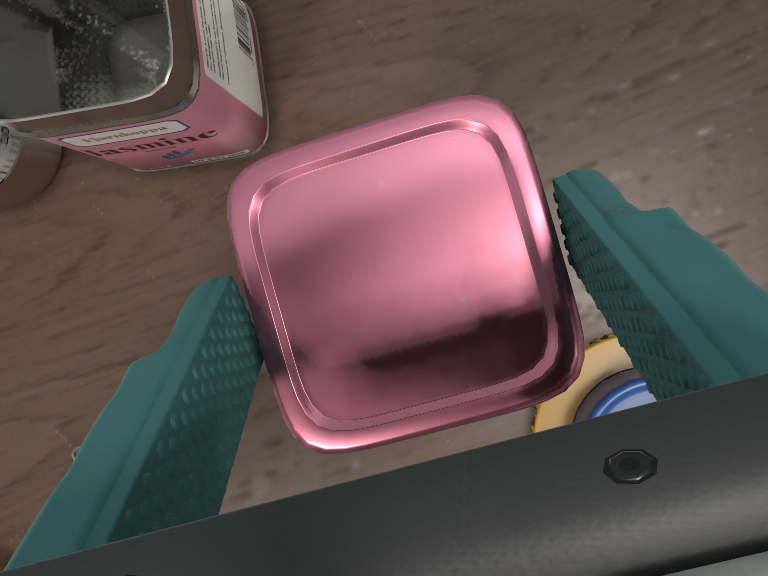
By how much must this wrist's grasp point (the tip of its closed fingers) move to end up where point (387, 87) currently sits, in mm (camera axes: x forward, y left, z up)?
(154, 3, 88)

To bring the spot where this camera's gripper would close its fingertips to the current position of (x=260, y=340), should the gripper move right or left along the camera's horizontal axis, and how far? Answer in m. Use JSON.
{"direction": "left", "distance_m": 0.035}

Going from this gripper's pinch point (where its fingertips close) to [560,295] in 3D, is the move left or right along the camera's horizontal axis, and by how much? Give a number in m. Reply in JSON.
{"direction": "right", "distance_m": 0.037}

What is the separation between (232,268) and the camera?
35.0 centimetres

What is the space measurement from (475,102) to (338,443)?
88 millimetres

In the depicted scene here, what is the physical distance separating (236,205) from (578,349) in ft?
0.292

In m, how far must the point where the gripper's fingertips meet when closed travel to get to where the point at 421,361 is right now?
0.024

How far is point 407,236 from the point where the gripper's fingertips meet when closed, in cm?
1.2

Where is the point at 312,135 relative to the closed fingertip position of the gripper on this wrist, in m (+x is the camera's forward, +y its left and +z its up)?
(0.158, 0.038, 0.067)

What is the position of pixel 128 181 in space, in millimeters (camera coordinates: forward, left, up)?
(355, 123, 51)

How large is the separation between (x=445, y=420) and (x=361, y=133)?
0.072 m

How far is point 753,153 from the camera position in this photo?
32.2 centimetres

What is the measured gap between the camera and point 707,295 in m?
0.107

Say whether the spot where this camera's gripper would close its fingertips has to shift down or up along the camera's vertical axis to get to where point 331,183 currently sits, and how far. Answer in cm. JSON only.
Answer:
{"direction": "up", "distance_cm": 2.1}

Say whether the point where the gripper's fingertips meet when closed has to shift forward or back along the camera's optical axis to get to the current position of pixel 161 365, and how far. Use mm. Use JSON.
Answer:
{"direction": "back", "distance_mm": 40}

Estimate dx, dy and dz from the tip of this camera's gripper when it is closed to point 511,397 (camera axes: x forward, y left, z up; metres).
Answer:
(-0.012, -0.026, -0.030)

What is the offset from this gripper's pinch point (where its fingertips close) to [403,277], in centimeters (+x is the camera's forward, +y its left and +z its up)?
(-0.9, 0.0, -0.2)

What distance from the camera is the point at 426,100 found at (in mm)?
338

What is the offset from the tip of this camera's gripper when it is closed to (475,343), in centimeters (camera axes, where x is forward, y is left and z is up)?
(-1.0, -1.7, -1.8)

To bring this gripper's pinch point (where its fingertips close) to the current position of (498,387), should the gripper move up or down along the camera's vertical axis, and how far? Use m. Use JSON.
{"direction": "down", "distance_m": 0.028}
